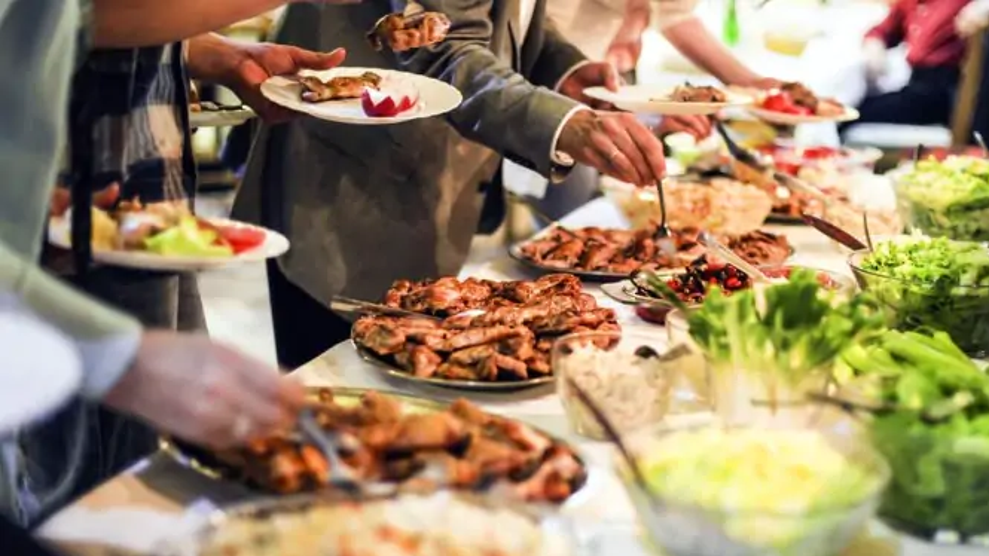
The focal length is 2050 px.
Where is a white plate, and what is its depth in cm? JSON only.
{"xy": [176, 262], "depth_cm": 199.6}
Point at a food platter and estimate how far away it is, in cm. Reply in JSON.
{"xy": [354, 399], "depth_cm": 214.9}
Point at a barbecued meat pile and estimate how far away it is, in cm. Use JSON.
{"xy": [415, 452], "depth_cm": 195.8}
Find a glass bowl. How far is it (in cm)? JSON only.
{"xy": [974, 485], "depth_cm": 194.7}
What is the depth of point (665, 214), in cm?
321.8
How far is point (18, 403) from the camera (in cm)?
178.7
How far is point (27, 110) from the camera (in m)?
1.910
